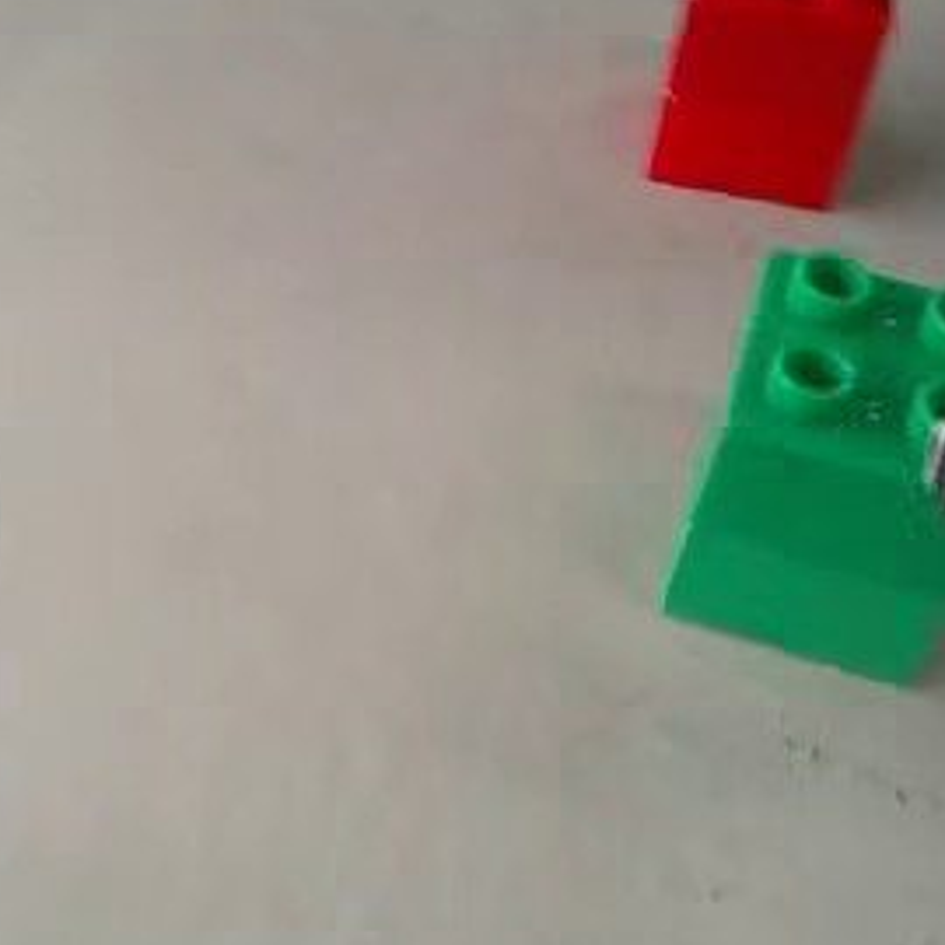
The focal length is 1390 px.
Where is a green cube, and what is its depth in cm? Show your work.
Pixel: (813, 551)
Edges: (794, 653), (909, 286)
Apparent size = √((909 - 794)² + (653 - 286)²) = 385 px
Actual size ≈ 4.4 cm
Distance from the camera = focal length · actual size / apparent size = 1390 · 4.4 / 385 = 15.9 cm
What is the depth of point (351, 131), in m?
0.220
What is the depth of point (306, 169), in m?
0.213
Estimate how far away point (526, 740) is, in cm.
15.0
